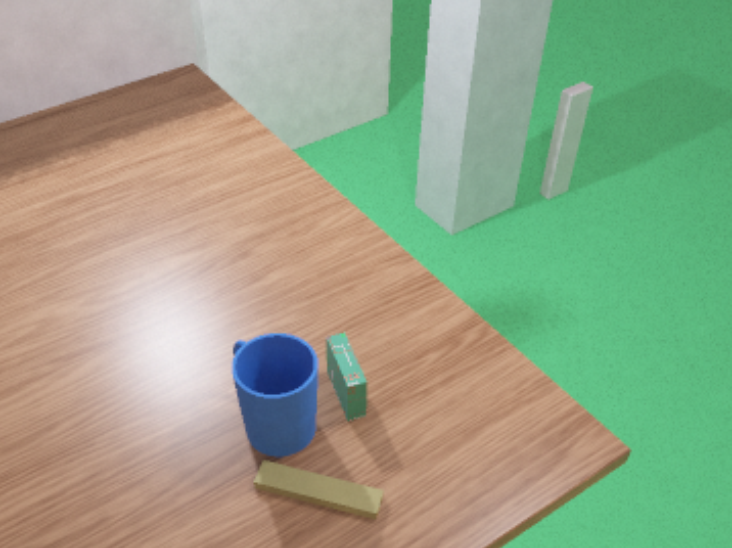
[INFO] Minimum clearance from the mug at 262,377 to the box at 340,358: 35 mm
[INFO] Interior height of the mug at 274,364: 119 mm
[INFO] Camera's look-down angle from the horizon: 42 degrees
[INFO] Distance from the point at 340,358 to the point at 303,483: 162 mm
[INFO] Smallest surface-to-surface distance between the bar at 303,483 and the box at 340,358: 94 mm
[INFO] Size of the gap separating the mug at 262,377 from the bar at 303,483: 16 mm
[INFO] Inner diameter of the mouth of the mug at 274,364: 91 mm
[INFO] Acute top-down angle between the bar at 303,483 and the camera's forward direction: 76 degrees
